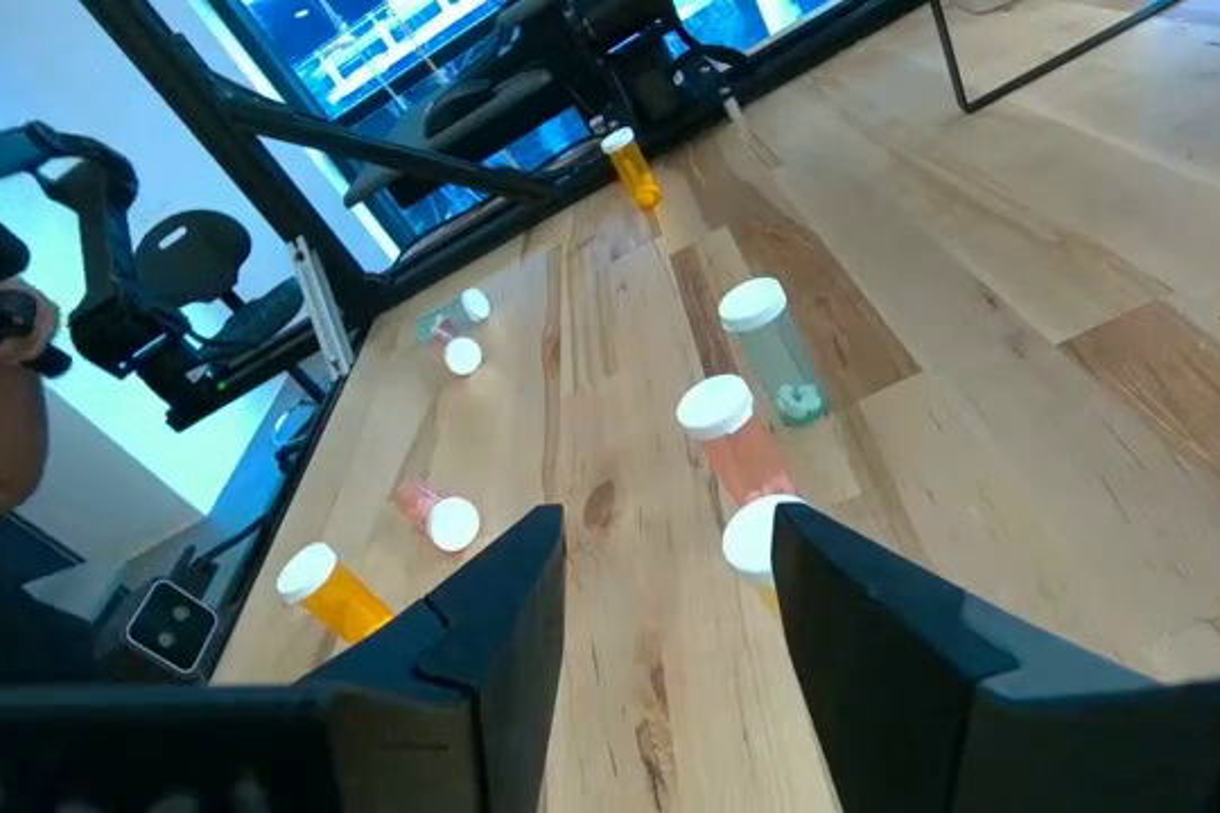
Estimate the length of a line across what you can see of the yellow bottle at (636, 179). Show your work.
True size ≈ 6.6 cm
Edge pixels: (613, 132), (651, 208)
Size in pixels = √((651 - 613)² + (208 - 132)²) = 85 px
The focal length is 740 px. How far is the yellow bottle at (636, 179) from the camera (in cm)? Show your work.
Depth = focal length × true size / size in pixels = 740 × 6.6 / 85 = 57.5 cm
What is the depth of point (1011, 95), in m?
0.430
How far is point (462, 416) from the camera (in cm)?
48.5
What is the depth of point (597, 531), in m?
0.329
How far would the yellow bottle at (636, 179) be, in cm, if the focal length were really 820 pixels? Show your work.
Depth = focal length × true size / size in pixels = 820 × 6.6 / 85 = 63.7 cm
